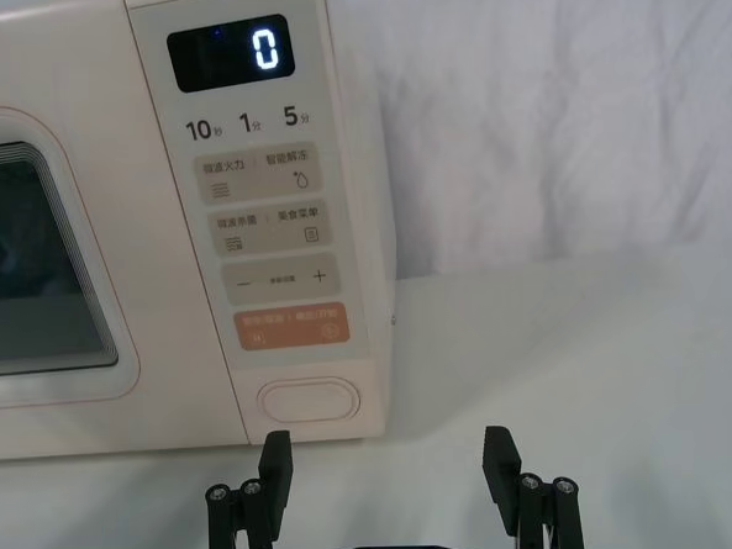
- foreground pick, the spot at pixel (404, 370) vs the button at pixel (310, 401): the button at pixel (310, 401)
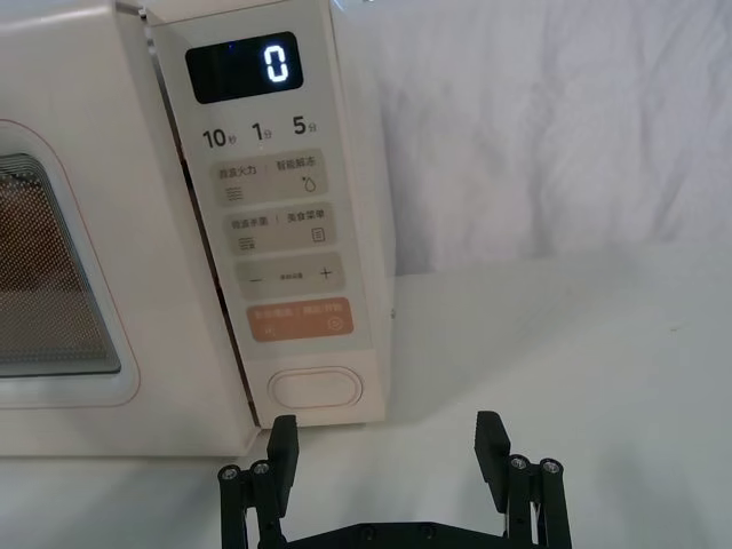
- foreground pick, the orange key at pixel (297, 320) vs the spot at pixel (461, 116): the orange key at pixel (297, 320)
